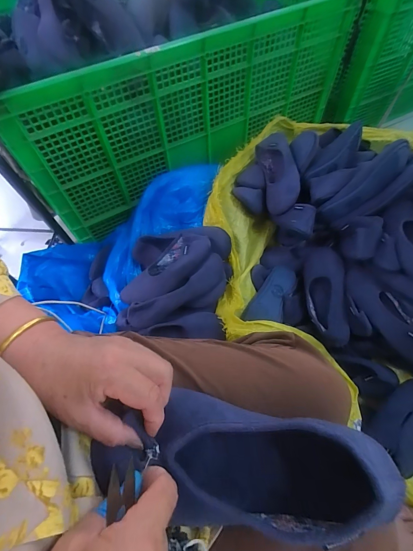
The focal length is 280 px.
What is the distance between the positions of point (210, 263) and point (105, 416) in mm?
485

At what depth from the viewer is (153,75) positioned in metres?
0.647

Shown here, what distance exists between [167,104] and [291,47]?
1.319ft

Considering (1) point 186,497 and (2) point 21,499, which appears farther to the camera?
(1) point 186,497

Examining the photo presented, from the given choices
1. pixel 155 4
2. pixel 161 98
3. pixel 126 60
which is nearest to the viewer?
pixel 126 60

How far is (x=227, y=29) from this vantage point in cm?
62.8

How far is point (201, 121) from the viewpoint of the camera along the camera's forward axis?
809 mm

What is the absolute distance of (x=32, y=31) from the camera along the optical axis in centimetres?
68.0

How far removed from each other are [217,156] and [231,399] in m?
0.917

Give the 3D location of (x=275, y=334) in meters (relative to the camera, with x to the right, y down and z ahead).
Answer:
(0.096, 0.082, 0.383)

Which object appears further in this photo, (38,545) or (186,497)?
(186,497)

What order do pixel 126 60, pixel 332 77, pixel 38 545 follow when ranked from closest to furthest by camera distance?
pixel 38 545 < pixel 126 60 < pixel 332 77

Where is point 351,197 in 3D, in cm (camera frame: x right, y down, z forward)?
(36.6, -19.6, 69.5)

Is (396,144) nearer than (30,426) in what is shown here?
No

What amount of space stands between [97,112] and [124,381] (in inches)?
26.22

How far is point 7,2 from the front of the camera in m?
0.787

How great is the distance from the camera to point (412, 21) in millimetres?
934

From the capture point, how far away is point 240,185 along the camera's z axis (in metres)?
0.786

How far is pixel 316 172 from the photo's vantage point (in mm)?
754

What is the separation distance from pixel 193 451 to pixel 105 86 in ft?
2.379

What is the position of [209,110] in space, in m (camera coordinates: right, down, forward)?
(0.008, -0.480, 0.799)

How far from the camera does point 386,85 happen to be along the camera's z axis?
1.131m

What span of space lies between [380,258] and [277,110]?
1.928 feet
